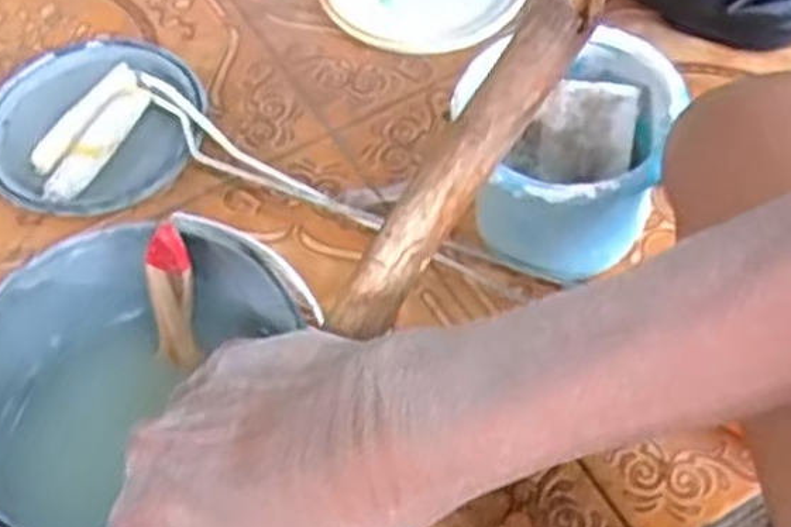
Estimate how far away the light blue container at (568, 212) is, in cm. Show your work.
Edge pixels: (595, 27), (595, 276)
Physical size ≈ 16.6 cm
Size in pixels = 276 - 27 = 249 px
Focal length ≈ 1040 px
Distance = focal length · physical size / size in pixels = 1040 · 16.6 / 249 = 69.3 cm
